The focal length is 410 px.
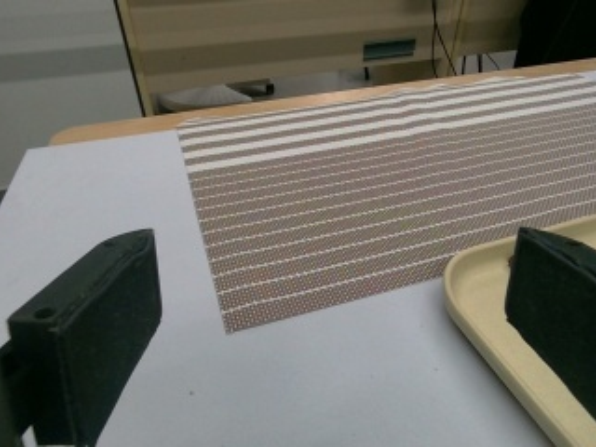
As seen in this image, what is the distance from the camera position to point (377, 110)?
38.5 centimetres

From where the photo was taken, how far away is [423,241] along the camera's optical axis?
23.1 centimetres

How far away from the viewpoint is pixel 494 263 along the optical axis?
0.681 feet

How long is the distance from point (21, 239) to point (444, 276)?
0.783ft

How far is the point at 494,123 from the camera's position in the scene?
1.178 feet

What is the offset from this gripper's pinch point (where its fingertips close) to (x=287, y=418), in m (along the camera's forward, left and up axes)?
(0.036, 0.011, -0.065)

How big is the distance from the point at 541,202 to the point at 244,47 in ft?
4.10

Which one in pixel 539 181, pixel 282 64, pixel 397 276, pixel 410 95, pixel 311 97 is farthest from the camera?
pixel 282 64

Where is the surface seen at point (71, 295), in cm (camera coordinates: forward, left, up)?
(6.6, 3.7, -1.2)

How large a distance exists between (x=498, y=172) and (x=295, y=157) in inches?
5.84

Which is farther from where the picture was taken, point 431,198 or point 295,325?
point 431,198

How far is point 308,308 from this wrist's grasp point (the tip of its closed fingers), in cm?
8.5

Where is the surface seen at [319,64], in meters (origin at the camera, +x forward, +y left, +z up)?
(1.439, -0.076, 0.567)

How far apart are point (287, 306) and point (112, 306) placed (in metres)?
0.13

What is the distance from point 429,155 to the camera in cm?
31.4

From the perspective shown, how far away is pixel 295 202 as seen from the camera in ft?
0.87

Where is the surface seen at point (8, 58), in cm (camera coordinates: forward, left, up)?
(109.3, 80.2, 45.7)

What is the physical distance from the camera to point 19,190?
0.28 m

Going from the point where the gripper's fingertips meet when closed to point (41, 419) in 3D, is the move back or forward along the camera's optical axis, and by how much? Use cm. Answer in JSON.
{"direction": "back", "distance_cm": 5.2}

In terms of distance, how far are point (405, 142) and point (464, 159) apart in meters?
0.05

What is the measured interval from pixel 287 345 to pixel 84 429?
0.12 m

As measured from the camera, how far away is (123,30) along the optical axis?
1.18 m

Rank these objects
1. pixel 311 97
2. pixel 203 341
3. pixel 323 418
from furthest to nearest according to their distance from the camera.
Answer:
1. pixel 311 97
2. pixel 203 341
3. pixel 323 418

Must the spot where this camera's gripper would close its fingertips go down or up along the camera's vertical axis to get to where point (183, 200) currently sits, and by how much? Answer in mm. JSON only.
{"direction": "up", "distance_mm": 23}

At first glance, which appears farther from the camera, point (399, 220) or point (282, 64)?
point (282, 64)

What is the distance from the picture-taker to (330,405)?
0.15 metres
